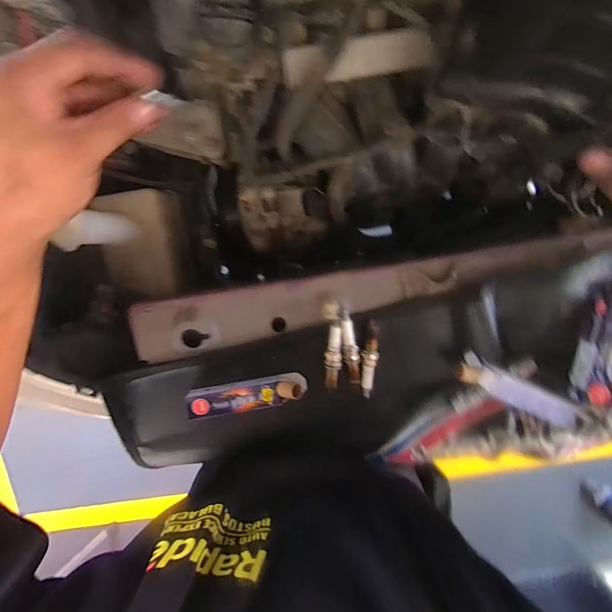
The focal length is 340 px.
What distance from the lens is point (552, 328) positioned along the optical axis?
342 mm

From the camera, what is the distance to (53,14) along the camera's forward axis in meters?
0.353

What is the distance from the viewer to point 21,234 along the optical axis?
0.208m

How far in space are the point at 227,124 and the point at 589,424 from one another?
520 millimetres

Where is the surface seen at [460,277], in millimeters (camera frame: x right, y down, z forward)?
(150, -28, 326)

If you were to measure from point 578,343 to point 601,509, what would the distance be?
1.731m

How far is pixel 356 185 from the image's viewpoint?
1.317 feet

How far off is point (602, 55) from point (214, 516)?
423mm

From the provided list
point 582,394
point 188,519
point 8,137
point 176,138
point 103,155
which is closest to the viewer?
point 8,137

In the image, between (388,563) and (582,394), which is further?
(582,394)

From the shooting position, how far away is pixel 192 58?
1.149 feet

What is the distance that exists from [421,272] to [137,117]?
266 mm

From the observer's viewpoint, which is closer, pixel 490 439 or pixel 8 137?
pixel 8 137

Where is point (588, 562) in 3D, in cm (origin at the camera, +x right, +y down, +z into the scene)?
(133.8, 121.5, 159.0)

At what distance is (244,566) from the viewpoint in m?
0.218

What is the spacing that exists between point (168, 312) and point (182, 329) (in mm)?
21

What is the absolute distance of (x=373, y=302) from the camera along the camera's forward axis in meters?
0.342

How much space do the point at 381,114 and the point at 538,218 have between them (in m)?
0.284

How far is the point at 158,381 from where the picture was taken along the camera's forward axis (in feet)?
1.226

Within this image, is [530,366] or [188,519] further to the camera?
[530,366]

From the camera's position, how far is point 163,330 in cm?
33.9

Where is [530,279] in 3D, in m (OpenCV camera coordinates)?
(0.226, -0.027, 0.339)

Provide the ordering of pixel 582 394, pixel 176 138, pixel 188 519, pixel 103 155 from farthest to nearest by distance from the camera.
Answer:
pixel 176 138, pixel 582 394, pixel 188 519, pixel 103 155
